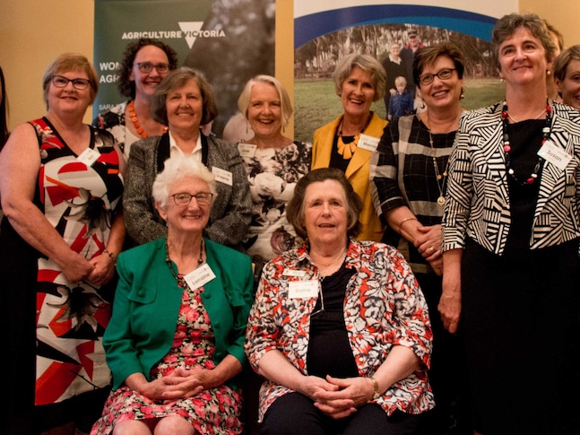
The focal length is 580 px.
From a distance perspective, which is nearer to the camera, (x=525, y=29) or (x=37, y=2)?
(x=525, y=29)

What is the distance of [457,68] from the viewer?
2.76 meters

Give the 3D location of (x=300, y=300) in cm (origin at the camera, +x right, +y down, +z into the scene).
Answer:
(4, 33, 232)

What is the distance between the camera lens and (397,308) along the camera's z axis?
2.29 metres

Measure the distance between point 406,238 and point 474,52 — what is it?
2013 millimetres

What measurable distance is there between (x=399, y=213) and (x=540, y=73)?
0.86m

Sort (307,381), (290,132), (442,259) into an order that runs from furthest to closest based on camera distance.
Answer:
1. (290,132)
2. (442,259)
3. (307,381)

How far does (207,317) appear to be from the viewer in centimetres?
239

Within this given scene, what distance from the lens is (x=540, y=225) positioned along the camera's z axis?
6.60ft

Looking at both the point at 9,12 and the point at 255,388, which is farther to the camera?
the point at 9,12

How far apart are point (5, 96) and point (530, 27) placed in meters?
2.49

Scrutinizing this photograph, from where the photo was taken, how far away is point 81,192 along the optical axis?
107 inches

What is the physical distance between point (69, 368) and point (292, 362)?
107 cm

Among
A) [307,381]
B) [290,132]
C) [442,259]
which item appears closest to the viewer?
[307,381]

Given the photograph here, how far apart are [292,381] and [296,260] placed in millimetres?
512

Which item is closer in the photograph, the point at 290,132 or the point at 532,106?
the point at 532,106

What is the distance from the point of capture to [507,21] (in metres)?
2.15

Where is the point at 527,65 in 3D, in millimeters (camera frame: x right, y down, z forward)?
(874, -561, 2095)

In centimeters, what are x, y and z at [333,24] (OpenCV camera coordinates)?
(30, -135, 408)

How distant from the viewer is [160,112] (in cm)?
294

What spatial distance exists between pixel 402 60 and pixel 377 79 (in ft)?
3.10

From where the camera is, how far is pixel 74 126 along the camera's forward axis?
9.26 feet

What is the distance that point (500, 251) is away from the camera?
2061 mm
